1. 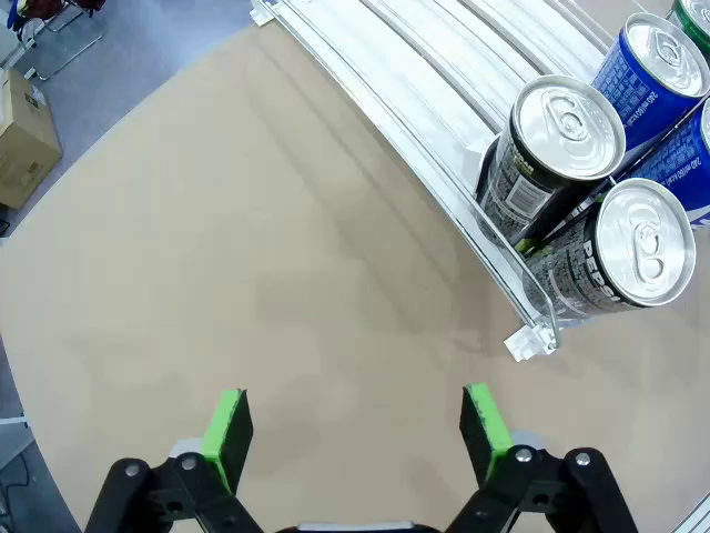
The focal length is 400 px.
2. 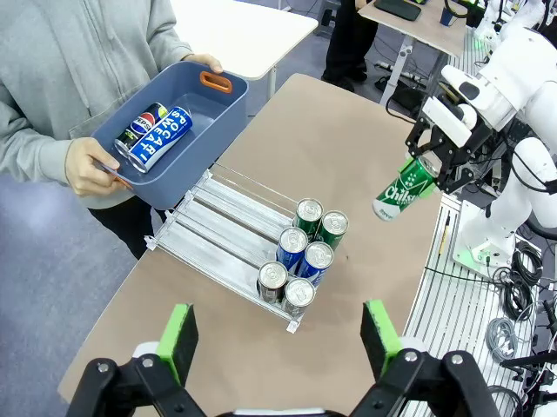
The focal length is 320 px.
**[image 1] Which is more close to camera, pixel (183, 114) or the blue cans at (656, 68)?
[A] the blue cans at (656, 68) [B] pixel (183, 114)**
[A] the blue cans at (656, 68)

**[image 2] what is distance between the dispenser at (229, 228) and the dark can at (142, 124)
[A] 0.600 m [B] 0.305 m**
[B] 0.305 m

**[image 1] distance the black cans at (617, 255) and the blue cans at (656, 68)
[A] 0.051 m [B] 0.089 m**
[B] 0.089 m

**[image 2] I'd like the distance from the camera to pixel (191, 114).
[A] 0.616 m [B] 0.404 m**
[A] 0.616 m

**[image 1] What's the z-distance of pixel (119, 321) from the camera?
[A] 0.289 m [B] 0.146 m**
[A] 0.289 m

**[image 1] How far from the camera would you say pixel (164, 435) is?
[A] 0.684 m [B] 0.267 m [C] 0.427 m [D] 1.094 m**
[B] 0.267 m

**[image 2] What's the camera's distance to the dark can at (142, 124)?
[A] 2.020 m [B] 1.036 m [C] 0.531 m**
[C] 0.531 m

